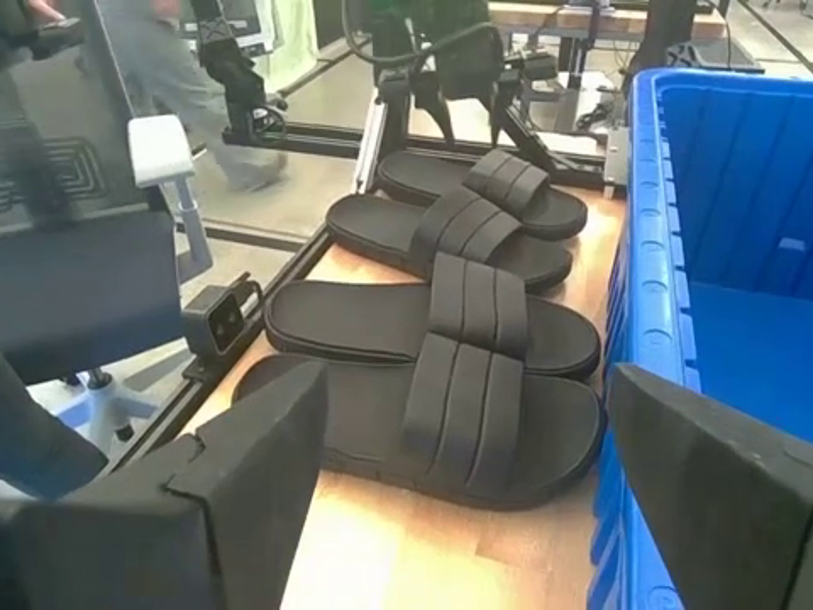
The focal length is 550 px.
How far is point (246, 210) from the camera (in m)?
2.577
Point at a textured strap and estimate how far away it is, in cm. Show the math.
Position in the image: (478, 293)
Edge pixels: (433, 292), (527, 319)
Span in pixels = √((527 − 433)² + (319 − 292)²) = 98 px
True span ≈ 7.8 cm
Depth = focal length × true span / span in pixels = 550 × 7.8 / 98 = 43.8 cm
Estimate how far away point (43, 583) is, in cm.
3.5
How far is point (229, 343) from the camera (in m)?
0.471
